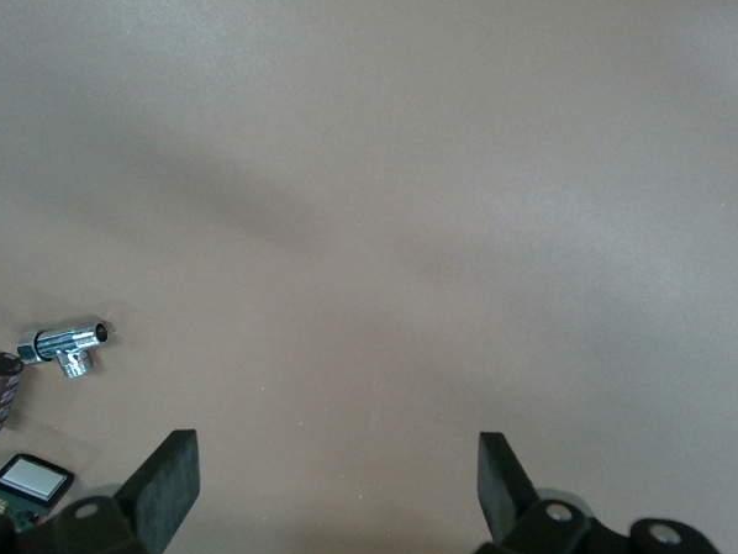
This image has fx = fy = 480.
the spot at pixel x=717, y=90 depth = 31.8 centimeters
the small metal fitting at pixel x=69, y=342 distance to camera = 34.8 centimeters
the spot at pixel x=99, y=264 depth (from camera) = 35.1 centimeters
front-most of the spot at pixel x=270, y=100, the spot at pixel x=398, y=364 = The spot at pixel x=270, y=100
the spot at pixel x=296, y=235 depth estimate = 34.6 centimeters
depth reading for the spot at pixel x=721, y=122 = 32.4 centimeters
